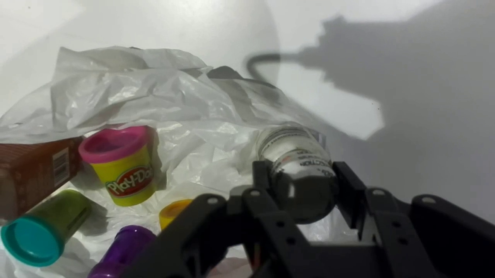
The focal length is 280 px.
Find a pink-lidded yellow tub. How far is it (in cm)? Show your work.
Location: (123, 166)
Endpoints: (114, 129), (121, 206)
Apparent span = √((121 − 114)² + (206 − 129)²) = 77 px
True span ≈ 6.3 cm
Depth = focal length × true span ÷ apparent span = 280 × 6.3 ÷ 77 = 22.9 cm
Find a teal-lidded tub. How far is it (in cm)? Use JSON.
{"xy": [44, 231], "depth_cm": 23.2}
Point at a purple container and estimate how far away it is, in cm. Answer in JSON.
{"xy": [123, 251], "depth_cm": 26.3}
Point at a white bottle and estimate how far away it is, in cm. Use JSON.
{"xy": [297, 154], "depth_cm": 15.9}
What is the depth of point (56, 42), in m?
0.226
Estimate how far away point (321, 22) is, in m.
0.199
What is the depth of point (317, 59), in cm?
20.9
